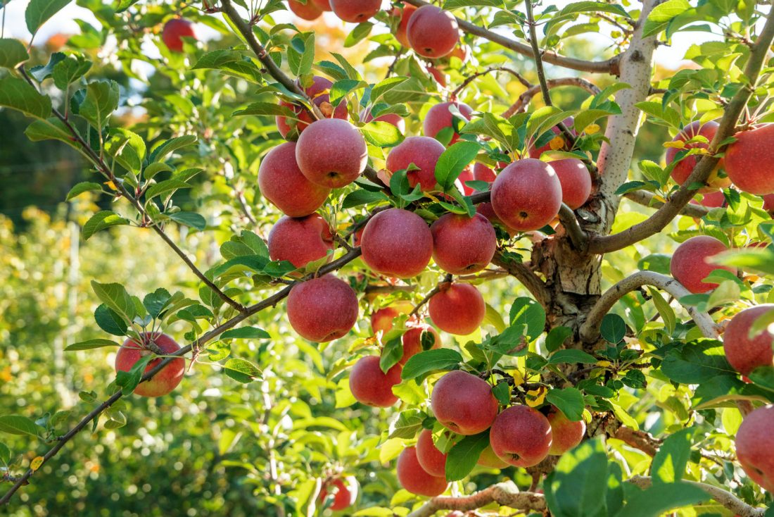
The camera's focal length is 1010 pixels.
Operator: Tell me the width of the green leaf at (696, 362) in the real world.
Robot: 3.9 cm
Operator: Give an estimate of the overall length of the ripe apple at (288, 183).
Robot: 7.9 cm
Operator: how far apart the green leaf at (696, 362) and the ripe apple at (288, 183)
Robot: 44.5 cm
